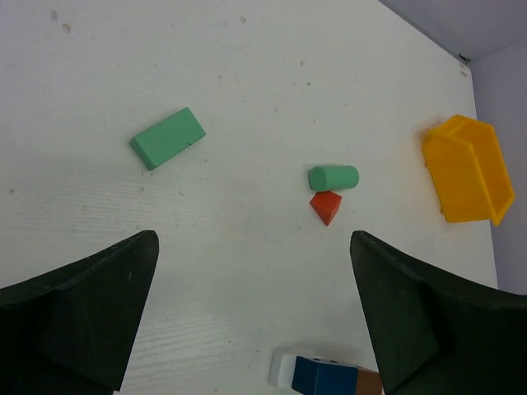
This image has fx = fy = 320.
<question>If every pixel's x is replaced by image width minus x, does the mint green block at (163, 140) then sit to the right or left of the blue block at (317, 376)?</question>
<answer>right</answer>
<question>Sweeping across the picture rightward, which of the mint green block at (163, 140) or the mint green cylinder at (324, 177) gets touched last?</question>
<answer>the mint green cylinder</answer>
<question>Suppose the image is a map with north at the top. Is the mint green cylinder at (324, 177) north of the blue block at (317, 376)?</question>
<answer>yes</answer>
